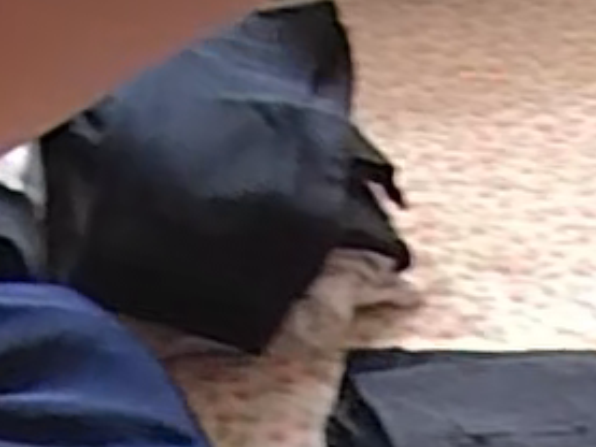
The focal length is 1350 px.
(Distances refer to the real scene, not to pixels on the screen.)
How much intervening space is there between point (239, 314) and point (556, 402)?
0.234 metres

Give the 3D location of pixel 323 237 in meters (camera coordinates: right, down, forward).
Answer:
(0.019, 0.010, 0.963)

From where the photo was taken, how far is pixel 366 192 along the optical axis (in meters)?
1.043

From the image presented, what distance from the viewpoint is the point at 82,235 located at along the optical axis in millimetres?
955

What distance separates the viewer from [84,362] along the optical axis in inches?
31.14

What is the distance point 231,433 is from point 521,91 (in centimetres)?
56.2

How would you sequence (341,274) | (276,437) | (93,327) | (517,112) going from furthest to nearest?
(517,112)
(341,274)
(276,437)
(93,327)

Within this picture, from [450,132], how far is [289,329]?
37.3 cm

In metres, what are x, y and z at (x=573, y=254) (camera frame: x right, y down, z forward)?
(0.233, 0.026, 1.124)

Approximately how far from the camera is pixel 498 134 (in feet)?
4.184

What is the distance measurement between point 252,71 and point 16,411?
400 mm

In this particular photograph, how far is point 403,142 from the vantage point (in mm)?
1258

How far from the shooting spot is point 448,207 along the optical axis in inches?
46.07

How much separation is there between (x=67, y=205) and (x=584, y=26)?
27.47 inches

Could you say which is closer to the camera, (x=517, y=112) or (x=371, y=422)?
(x=371, y=422)

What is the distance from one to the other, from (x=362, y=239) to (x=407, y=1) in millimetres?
524

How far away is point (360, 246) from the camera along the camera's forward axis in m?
1.016

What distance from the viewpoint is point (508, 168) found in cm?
123.5

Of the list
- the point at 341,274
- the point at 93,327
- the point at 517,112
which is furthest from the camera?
the point at 517,112

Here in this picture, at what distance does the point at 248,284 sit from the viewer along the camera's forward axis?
37.53 inches

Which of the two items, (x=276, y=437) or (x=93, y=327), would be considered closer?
(x=93, y=327)

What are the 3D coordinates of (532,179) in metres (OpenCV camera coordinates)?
(0.214, -0.040, 1.215)

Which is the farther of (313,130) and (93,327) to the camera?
(313,130)
